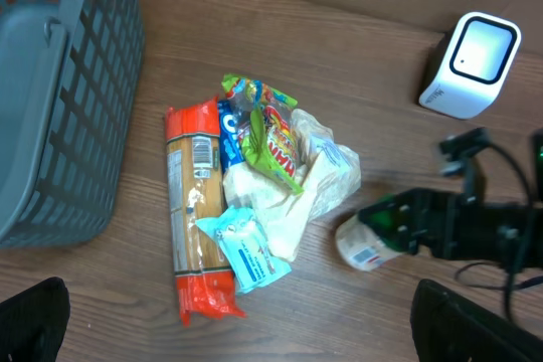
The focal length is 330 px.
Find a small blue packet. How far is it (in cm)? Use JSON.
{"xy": [233, 229], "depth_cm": 39.4}
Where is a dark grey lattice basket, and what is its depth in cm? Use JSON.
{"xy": [28, 186], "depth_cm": 21.5}
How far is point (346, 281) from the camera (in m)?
0.447
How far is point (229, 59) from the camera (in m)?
0.534
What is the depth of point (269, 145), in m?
0.400
